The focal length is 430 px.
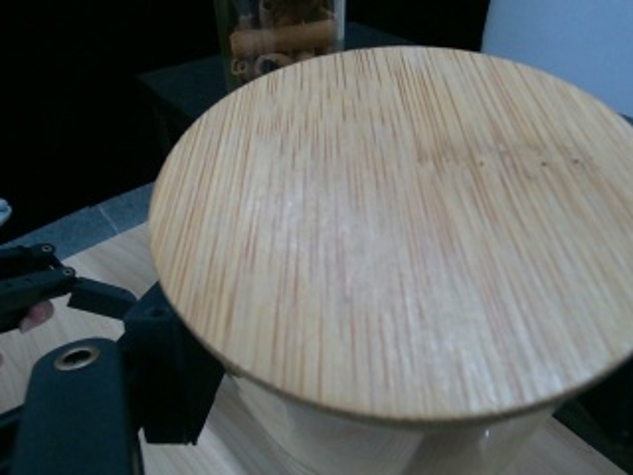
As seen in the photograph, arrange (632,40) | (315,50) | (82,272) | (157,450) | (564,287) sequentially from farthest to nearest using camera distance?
(632,40) → (82,272) → (157,450) → (315,50) → (564,287)

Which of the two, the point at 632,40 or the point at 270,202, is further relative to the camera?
the point at 632,40

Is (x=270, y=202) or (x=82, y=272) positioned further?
(x=82, y=272)

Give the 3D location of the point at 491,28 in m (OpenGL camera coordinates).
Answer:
(0.627, 0.747, -1.491)

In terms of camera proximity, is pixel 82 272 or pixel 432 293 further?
pixel 82 272

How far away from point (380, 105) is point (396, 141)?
0.013 meters

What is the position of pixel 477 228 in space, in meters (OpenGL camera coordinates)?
(0.026, 0.001, -0.067)

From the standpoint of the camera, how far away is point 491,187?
72 millimetres

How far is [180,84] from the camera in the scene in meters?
0.255

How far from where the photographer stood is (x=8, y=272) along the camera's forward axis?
0.266m

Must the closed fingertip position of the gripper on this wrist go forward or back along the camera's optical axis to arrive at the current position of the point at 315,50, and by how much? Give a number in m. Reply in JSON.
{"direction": "forward", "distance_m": 0.080}

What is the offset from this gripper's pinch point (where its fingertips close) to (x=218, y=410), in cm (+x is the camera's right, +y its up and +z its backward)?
(-8.7, -11.9, -20.6)

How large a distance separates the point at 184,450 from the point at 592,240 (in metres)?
0.305

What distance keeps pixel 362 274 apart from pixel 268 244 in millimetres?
16

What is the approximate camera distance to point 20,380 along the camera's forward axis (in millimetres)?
346

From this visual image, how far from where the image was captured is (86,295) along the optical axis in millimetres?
285

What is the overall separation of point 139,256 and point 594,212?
44.0cm

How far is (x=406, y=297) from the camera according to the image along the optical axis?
0.059 meters

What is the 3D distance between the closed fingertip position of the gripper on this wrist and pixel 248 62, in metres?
0.127

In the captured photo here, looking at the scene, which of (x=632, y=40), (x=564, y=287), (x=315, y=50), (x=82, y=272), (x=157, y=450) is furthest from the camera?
(x=632, y=40)

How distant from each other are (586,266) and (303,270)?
0.136 feet

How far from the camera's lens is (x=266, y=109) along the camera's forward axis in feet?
0.307

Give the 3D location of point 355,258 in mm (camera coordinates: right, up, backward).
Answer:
(6, -3, -65)

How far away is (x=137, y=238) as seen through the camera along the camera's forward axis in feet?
1.530

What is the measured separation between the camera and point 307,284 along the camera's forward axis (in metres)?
0.062

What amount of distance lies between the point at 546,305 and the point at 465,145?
36 millimetres

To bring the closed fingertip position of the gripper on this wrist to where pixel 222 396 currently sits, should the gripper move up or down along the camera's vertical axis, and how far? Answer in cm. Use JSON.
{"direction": "down", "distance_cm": 11.2}
